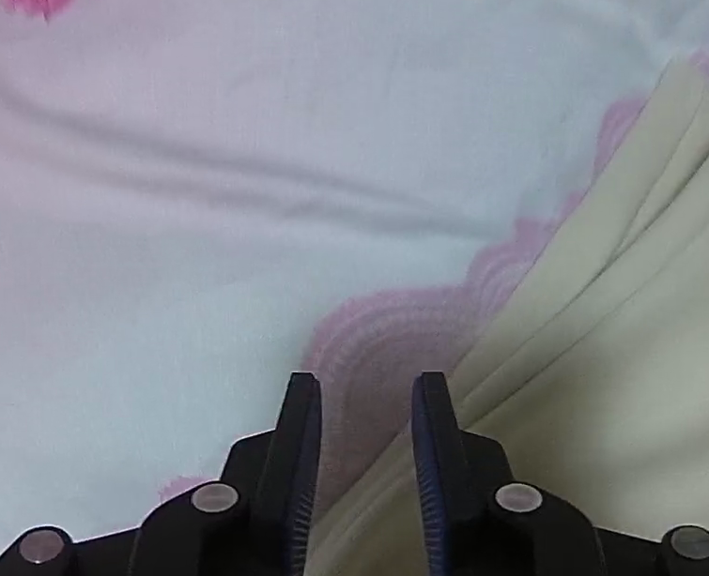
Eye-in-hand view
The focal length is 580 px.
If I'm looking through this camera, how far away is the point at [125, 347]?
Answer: The point at [125, 347] sits 17.8 cm from the camera.
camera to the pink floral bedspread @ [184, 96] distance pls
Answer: The camera sees the pink floral bedspread @ [184, 96] at a depth of 19.6 cm.
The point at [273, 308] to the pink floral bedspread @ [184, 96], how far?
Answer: The straight-line distance between the point at [273, 308] and the pink floral bedspread @ [184, 96] is 8.7 cm.
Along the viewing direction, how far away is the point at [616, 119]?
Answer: From where the picture was taken, the point at [616, 119] is about 20.0 cm away.
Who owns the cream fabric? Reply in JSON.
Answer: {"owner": null, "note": "can't tell from the photo"}
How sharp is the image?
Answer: Somewhat soft and grainy
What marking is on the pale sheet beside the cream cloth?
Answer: It has a pinkish-purple scalloped pattern with curved bands.
